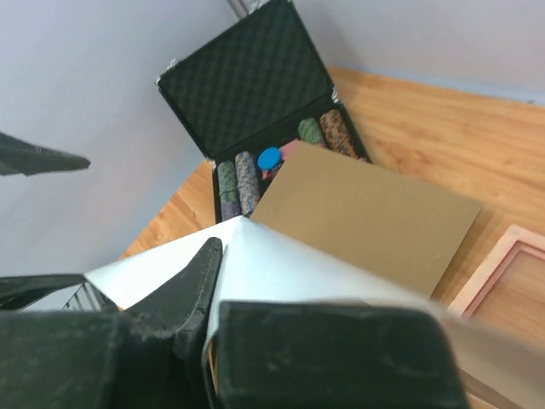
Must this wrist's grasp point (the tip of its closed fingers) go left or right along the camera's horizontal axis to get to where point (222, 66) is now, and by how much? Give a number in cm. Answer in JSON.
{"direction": "left", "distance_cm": 7.5}

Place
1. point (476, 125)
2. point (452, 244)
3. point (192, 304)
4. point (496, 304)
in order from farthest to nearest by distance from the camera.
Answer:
1. point (476, 125)
2. point (452, 244)
3. point (496, 304)
4. point (192, 304)

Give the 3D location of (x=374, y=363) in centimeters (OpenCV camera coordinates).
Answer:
(0.9, 1.4, 3.2)

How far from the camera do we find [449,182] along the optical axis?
1.819 feet

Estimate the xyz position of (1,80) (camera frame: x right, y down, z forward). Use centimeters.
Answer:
(-48.2, -22.1, 59.7)

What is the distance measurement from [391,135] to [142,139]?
0.526 meters

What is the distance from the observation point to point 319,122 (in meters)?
0.696

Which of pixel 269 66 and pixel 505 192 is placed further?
pixel 269 66

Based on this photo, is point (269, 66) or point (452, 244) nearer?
point (452, 244)

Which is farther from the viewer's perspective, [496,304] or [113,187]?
[113,187]

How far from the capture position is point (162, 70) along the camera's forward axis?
30.57 inches

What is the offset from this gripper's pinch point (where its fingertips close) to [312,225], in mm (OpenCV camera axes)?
(83, 15, 435)

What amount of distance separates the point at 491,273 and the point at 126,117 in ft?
2.324

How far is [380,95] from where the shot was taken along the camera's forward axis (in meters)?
0.708

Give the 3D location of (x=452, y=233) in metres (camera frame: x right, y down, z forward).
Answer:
(0.227, 0.036, 0.489)

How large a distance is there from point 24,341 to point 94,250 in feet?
3.005

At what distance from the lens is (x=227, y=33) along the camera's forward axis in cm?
66.4

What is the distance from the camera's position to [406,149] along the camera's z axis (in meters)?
0.618

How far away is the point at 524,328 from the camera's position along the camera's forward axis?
0.427 meters

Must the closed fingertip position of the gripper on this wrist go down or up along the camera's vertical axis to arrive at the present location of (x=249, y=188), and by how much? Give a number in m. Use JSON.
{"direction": "up", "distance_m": 0.047}

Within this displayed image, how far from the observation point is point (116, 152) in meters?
0.783

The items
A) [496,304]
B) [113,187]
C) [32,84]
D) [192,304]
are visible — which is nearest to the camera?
[192,304]

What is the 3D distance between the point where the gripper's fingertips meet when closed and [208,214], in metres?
0.632

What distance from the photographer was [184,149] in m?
0.889

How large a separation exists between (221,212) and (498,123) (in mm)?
463

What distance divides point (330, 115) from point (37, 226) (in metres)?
0.647

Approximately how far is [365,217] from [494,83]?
11.29 inches
